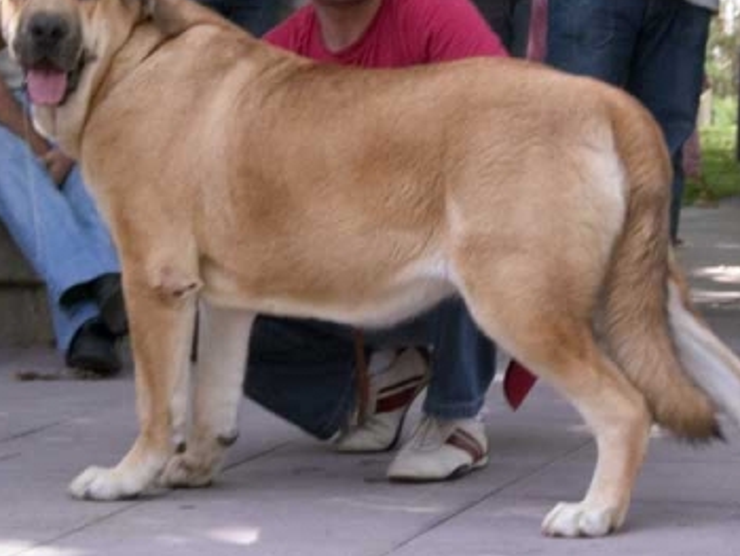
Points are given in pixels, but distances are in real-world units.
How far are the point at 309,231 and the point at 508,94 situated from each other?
2.40ft

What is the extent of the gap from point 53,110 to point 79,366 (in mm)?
3813

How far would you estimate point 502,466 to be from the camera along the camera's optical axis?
1299 centimetres

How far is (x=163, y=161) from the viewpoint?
39.6ft

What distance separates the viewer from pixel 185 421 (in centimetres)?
1235

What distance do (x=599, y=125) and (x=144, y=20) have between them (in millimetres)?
1661

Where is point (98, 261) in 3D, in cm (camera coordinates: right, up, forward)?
(-94, 6, 1609)

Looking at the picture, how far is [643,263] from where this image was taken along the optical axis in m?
11.2

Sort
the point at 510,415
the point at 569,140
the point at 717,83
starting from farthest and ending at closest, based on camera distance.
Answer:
the point at 717,83
the point at 510,415
the point at 569,140

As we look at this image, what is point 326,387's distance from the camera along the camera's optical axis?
13.2 metres

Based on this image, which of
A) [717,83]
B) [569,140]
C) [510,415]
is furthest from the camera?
[717,83]

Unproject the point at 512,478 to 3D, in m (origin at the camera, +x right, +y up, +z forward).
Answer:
(0.39, -0.55, 12.65)

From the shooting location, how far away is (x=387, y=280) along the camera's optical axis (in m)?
11.7

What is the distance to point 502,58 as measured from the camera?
1173 centimetres

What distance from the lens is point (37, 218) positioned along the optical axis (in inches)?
645

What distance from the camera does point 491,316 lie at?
11236mm

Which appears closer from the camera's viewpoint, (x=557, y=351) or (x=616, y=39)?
(x=557, y=351)

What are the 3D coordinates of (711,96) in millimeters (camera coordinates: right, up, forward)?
(3452, 1838, 46991)

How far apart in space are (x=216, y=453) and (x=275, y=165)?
102 cm

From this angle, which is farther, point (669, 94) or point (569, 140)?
point (669, 94)

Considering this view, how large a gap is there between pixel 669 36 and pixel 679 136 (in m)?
0.35

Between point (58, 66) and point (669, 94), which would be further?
point (669, 94)

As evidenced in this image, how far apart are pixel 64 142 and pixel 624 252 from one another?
1.91m
